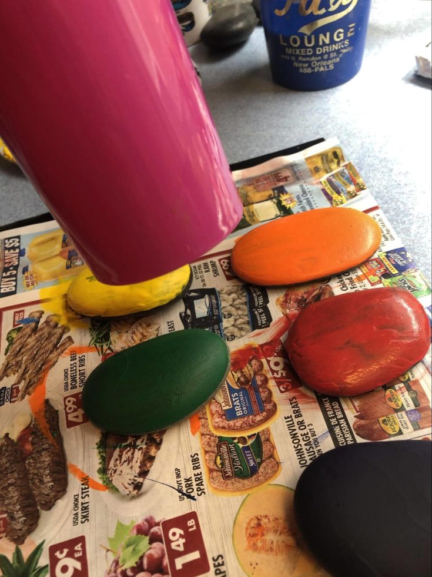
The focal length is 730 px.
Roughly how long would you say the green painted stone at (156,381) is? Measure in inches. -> close to 3.7 in
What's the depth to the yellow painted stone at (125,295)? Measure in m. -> 0.482 m or so.
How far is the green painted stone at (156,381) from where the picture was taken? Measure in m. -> That's 0.437 m.
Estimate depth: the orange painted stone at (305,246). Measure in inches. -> That's 19.3 in.
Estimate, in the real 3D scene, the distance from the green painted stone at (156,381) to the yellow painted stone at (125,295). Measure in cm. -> Close to 7.2 cm.
